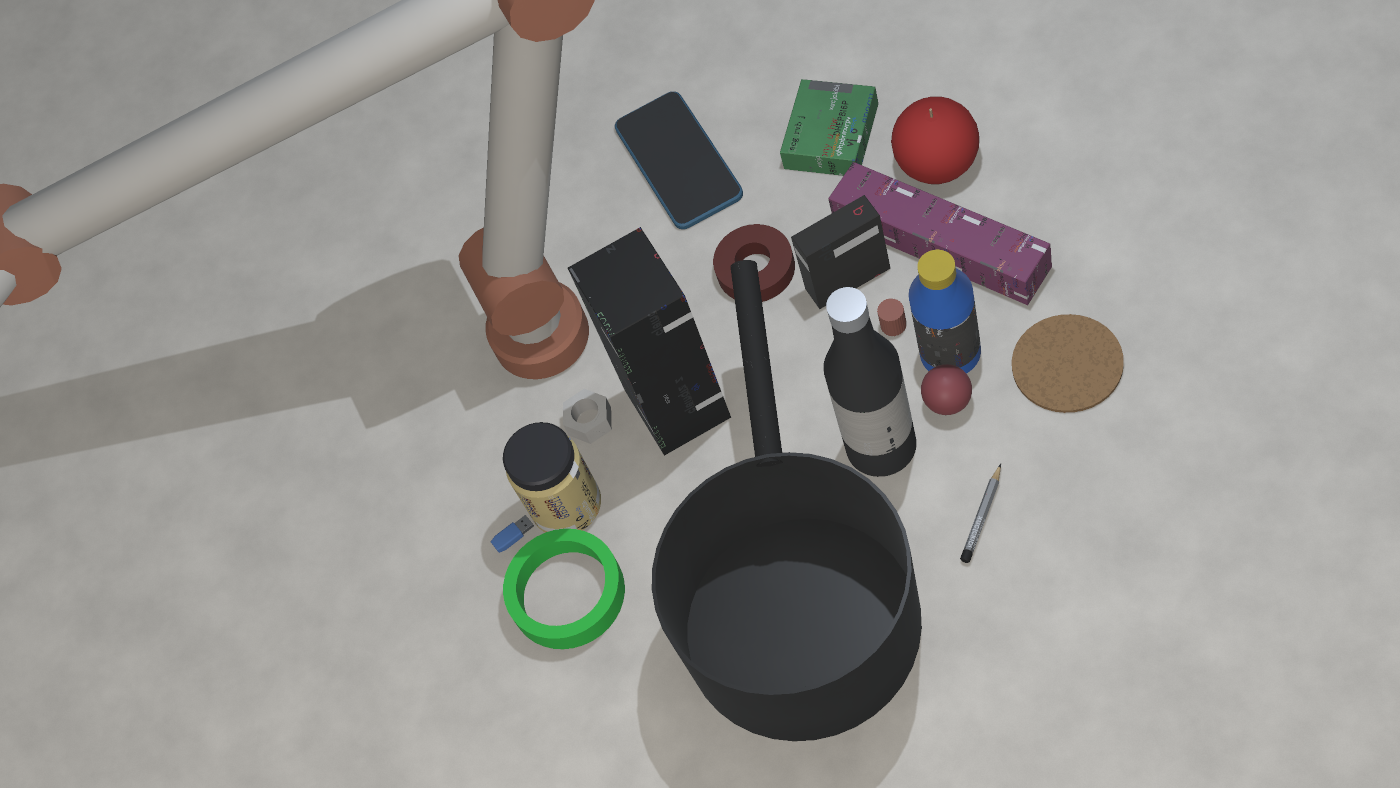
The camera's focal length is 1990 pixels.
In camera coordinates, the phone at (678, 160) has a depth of 1.85 m.
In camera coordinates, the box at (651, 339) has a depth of 1.57 m.
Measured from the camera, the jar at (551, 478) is 1.61 m away.
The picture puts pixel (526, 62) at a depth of 1.47 m.
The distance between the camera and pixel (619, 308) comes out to 1.55 m.
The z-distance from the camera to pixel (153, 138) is 1.54 m.
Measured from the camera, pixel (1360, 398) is 1.61 m away.
